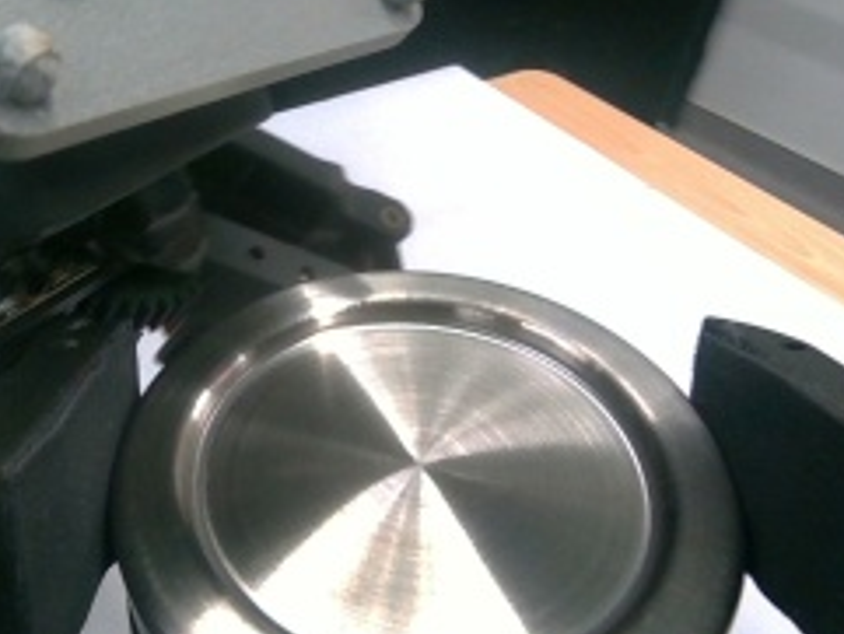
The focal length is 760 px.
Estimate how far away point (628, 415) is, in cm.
8.8
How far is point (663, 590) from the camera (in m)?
0.073
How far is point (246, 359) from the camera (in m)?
0.091
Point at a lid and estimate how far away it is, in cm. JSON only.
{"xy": [425, 527], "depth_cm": 7.7}
